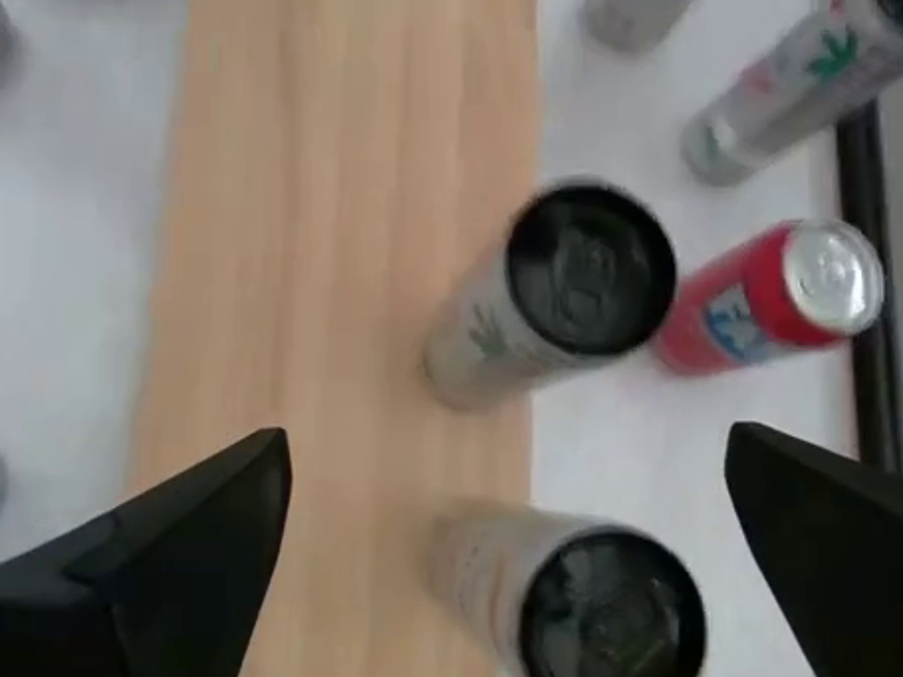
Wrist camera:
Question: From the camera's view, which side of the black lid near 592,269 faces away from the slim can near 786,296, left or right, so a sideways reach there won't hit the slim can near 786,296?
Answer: left

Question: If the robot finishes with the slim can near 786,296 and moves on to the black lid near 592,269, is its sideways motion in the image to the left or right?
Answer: left

